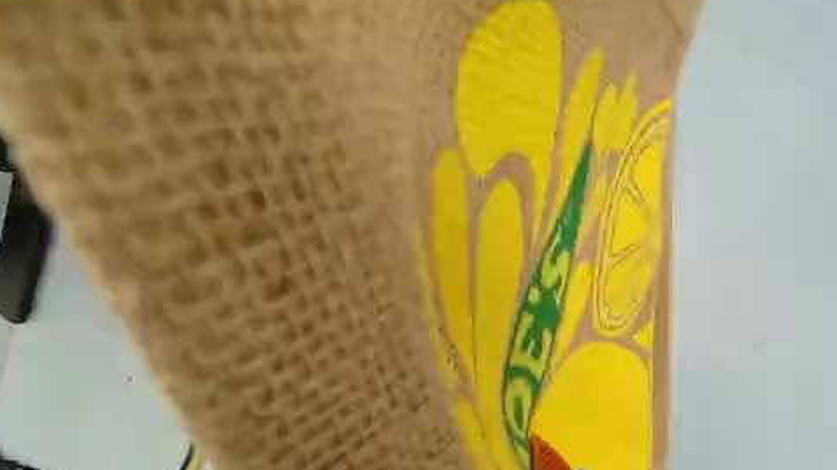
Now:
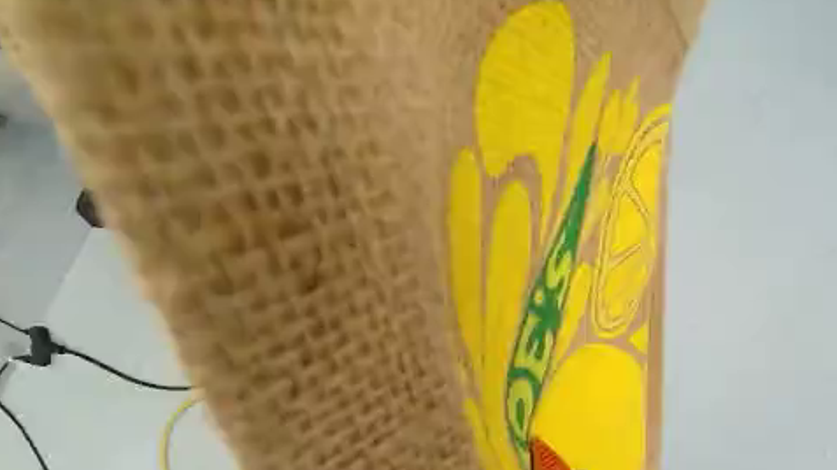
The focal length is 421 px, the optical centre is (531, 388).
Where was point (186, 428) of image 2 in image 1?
out of view
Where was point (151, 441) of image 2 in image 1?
out of view
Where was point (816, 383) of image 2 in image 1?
out of view
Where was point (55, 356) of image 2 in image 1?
out of view
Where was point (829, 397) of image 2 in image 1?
out of view
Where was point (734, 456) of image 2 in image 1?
out of view
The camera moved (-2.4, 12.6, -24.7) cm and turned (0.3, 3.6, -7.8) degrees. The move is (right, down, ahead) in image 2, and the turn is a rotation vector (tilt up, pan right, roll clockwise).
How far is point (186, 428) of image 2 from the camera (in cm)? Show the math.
Match in image 1: out of view, so can't triangulate
Depth by eye ≈ 118.6 cm
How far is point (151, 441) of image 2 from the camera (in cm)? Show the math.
Match in image 1: out of view, so can't triangulate
Depth by eye ≈ 120.3 cm
